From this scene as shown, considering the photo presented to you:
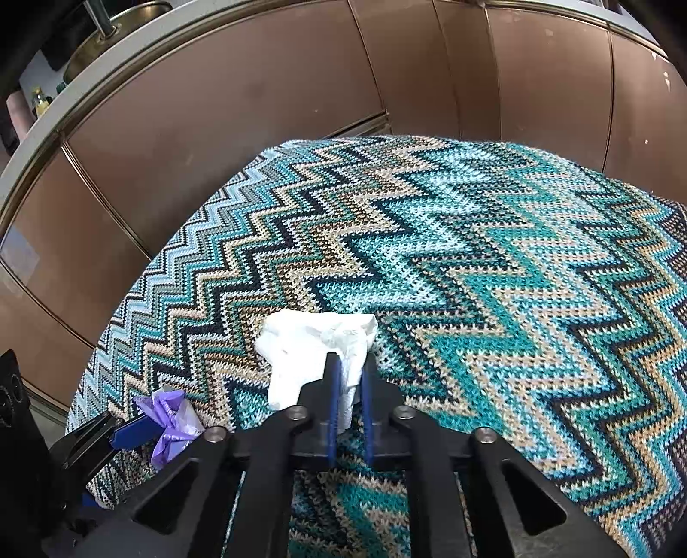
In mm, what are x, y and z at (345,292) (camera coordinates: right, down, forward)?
(-2, 0, 161)

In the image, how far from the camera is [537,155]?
17.3 centimetres

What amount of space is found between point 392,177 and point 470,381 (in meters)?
0.182

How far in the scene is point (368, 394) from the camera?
0.307 feet

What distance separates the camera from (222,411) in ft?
0.441

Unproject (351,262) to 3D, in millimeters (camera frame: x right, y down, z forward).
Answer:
(1, -20, 175)

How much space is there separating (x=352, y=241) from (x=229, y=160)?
33.9 centimetres

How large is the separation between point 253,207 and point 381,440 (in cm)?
26.6

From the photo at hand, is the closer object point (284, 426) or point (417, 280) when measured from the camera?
point (284, 426)

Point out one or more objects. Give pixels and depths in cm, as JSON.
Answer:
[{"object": "purple wrapper", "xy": [171, 424], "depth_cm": 11.4}, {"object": "tissue", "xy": [300, 348], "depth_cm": 13.5}]

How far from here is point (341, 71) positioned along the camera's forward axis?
0.382m

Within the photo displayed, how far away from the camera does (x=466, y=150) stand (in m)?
0.212

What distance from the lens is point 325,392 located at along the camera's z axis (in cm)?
9.4

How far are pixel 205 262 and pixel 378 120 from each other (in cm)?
48.5

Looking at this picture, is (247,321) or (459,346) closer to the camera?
(459,346)

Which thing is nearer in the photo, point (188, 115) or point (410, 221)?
point (410, 221)

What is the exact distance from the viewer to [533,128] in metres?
0.656

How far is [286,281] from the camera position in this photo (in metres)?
0.182
